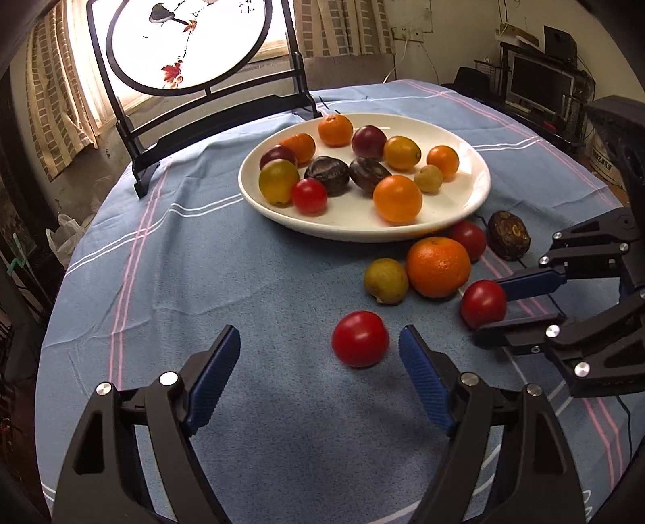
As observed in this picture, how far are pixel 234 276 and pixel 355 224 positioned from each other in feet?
0.34

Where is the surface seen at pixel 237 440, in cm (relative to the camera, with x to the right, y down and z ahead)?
(-4.5, 9.6, 10.6)

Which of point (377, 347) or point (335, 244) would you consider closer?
point (377, 347)

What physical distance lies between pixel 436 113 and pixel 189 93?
18.57 inches

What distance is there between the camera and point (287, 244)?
0.650 ft

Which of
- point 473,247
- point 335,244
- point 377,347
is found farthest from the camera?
point 335,244

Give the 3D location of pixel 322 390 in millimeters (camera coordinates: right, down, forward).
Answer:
(2, 68, 122)

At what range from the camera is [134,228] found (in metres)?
0.26

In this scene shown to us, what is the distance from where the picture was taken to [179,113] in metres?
0.33

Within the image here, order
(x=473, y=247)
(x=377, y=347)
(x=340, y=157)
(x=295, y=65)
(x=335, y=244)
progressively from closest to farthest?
(x=377, y=347) → (x=473, y=247) → (x=335, y=244) → (x=340, y=157) → (x=295, y=65)

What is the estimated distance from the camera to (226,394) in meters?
0.12

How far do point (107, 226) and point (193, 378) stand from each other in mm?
365

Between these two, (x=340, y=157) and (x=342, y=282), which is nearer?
(x=342, y=282)

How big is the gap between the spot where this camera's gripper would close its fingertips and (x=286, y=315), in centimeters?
3.3

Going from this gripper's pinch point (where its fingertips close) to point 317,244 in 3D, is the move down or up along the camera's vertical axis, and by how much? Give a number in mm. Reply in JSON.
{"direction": "up", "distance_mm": 51}

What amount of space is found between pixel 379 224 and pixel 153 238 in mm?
242

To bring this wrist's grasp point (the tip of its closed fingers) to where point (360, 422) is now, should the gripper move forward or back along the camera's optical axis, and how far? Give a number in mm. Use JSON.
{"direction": "back", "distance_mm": 23}

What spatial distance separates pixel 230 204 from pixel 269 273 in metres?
0.12

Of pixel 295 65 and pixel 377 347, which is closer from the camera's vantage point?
pixel 377 347

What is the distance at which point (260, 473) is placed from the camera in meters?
0.09

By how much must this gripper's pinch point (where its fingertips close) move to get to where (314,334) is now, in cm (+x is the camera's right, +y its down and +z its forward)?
(-0.3, 0.7, 1.5)

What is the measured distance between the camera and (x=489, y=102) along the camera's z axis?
765 millimetres

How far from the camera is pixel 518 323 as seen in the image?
0.307 feet

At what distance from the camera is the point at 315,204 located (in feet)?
0.64

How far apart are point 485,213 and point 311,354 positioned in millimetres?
197

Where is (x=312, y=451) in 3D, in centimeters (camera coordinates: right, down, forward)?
(-0.3, 9.5, 10.0)

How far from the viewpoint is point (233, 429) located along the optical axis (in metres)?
0.11
